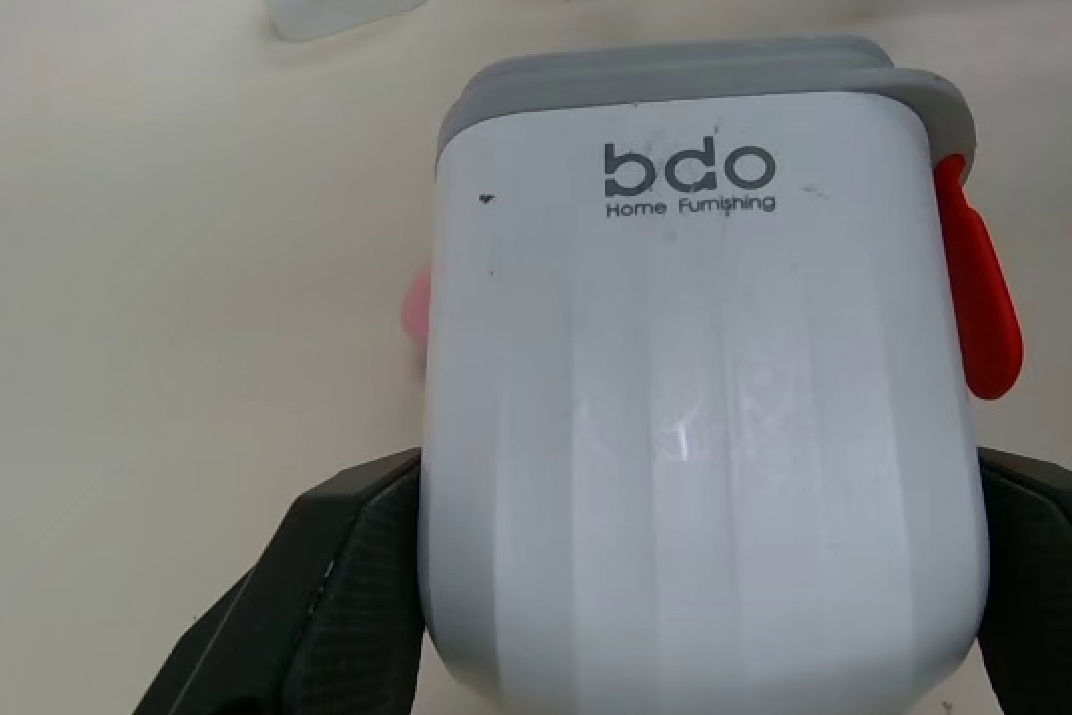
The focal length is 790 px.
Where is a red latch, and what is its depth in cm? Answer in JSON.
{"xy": [978, 293], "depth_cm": 10.5}
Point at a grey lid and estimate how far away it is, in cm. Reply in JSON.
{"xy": [842, 63], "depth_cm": 9.2}
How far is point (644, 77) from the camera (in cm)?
9.2
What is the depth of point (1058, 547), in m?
0.074
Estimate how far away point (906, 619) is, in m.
0.074
